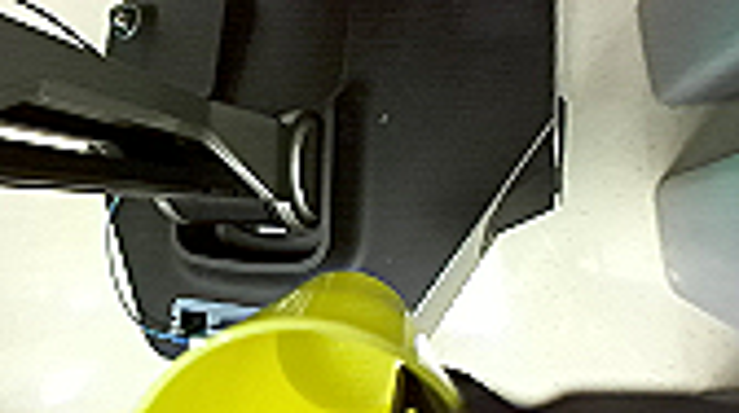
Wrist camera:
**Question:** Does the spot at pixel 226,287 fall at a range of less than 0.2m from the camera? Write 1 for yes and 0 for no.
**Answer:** 0

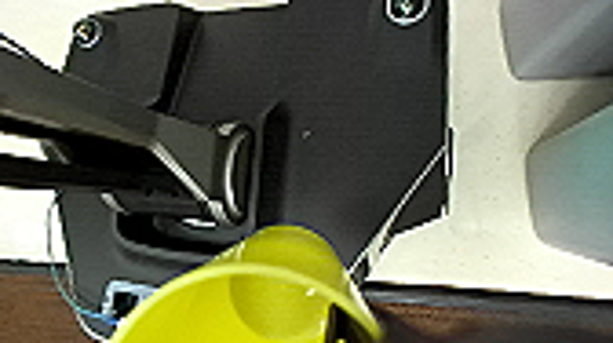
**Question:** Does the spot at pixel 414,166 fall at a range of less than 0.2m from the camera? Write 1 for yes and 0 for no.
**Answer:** 0

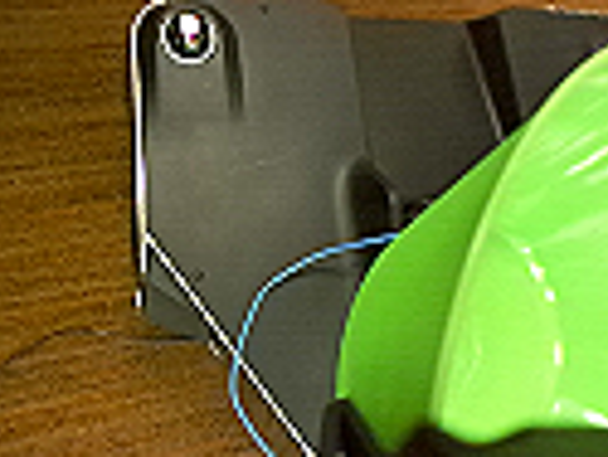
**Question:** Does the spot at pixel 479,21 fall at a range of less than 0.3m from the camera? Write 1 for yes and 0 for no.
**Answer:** 0

